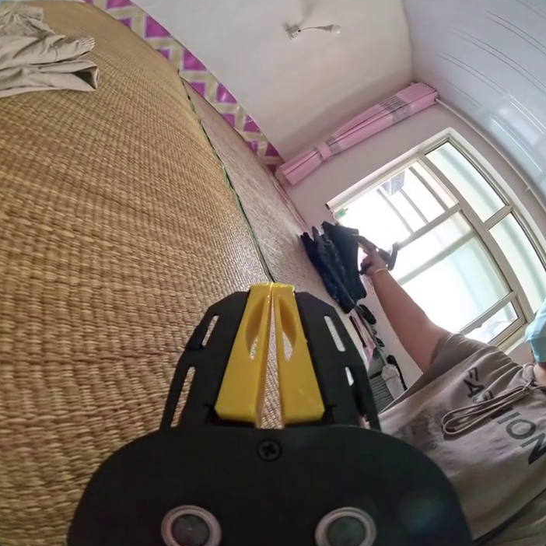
Is the jeans seen at [335, 264] at a shallower depth than the point at [322, 151]? (yes/no) -> Yes.
I want to know how far the jeans seen at [335, 264] is from the point at [322, 151]. -> 2.13 m.
I want to know how far the point at [317, 173] is from the camera. -> 2.91 m.
